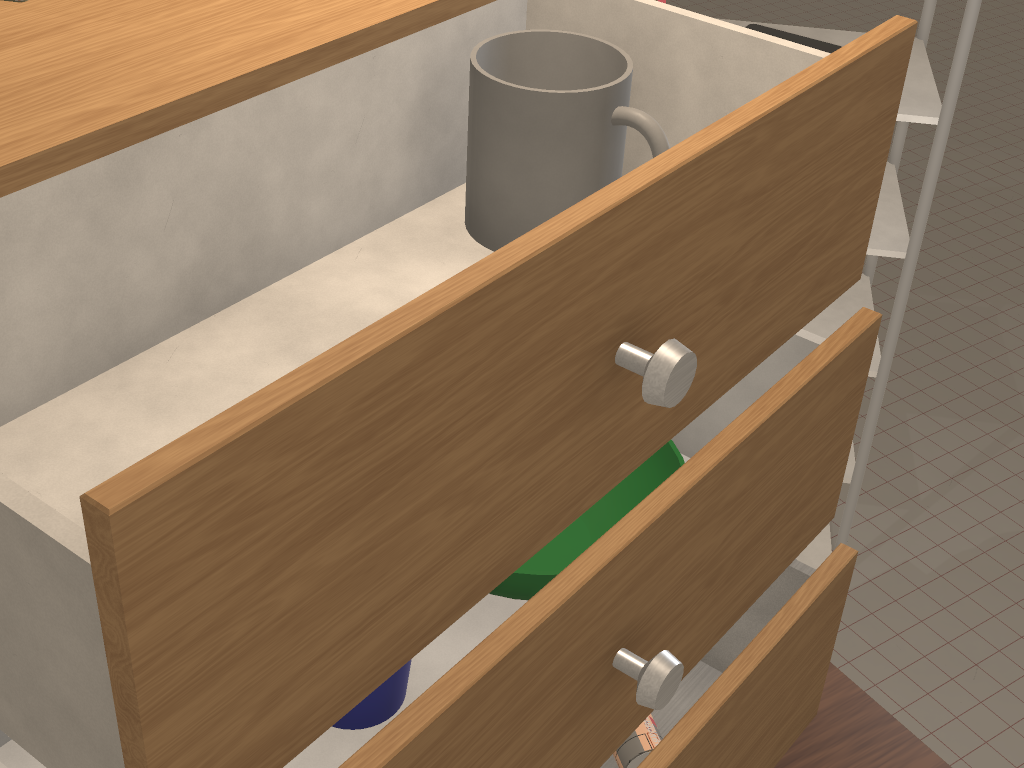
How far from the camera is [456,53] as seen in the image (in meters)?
0.78

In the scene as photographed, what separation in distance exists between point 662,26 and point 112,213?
1.049 feet

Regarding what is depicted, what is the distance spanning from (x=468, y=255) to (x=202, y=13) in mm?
213

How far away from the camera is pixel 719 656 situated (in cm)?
95.8

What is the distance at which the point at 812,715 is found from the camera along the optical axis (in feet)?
3.05

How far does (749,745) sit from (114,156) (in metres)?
0.49

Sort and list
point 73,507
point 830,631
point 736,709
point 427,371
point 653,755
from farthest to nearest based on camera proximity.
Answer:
point 830,631 > point 736,709 > point 653,755 > point 73,507 > point 427,371

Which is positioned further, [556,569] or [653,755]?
[556,569]

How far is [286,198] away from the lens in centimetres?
71.5

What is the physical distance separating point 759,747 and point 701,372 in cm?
31.5

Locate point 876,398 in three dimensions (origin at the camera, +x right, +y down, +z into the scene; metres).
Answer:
(0.550, 0.022, 2.104)

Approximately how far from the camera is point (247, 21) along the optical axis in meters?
0.60

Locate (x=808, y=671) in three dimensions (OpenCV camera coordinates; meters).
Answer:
(0.185, 0.180, 0.872)

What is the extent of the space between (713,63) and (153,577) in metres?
0.48

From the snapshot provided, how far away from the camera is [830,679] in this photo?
0.98 m

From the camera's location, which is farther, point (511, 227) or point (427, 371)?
point (511, 227)

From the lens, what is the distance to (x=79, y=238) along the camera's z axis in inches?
24.24

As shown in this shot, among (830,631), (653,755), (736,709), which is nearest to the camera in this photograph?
(653,755)

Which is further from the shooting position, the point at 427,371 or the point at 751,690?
the point at 751,690

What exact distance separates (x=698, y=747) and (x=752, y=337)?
22.7 centimetres

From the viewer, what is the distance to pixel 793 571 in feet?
2.89

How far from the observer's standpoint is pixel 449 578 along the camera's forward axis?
0.52 m

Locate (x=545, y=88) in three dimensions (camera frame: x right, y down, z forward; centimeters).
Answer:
(1.9, -16.9, 79.6)
